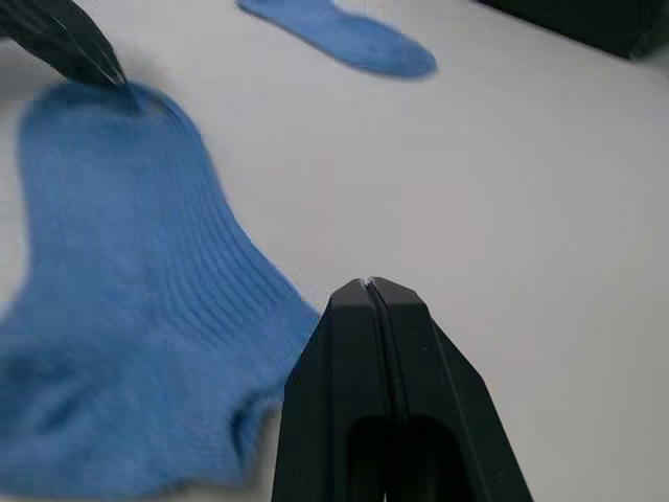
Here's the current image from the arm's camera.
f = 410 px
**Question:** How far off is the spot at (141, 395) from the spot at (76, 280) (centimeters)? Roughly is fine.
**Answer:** The spot at (76, 280) and the spot at (141, 395) are 5 cm apart.

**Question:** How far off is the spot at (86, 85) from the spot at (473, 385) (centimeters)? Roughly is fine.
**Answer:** The spot at (473, 385) and the spot at (86, 85) are 23 cm apart.

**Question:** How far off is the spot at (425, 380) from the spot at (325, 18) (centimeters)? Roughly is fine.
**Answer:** The spot at (325, 18) and the spot at (425, 380) are 34 cm apart.

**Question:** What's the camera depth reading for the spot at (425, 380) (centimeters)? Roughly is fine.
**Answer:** The photo places the spot at (425, 380) at a depth of 6 cm.

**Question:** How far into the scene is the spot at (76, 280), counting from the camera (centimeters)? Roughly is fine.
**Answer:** The spot at (76, 280) appears at a camera distance of 13 cm.

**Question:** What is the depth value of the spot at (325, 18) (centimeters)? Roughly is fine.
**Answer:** The spot at (325, 18) lies at roughly 33 cm from the camera.

